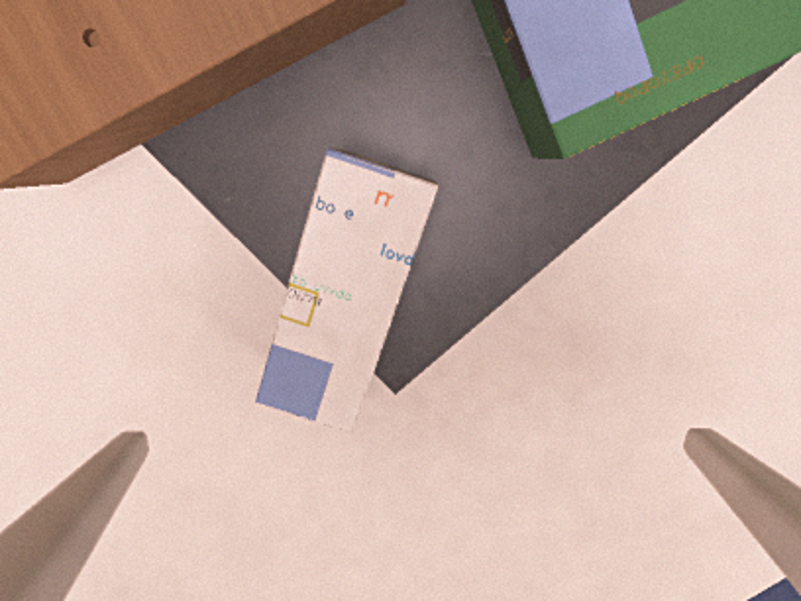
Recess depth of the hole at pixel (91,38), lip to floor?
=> 0.3 centimetres.
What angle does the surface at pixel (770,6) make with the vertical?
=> 90 degrees.
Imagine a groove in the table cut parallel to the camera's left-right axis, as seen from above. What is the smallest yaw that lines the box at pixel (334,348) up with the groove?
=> 71 degrees.
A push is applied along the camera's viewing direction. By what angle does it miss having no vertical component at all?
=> 74 degrees.
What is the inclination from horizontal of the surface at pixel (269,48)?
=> 89 degrees.
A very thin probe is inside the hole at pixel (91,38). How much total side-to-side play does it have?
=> 0.5 centimetres.
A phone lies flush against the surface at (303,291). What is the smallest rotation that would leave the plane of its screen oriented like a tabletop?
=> 0 degrees.
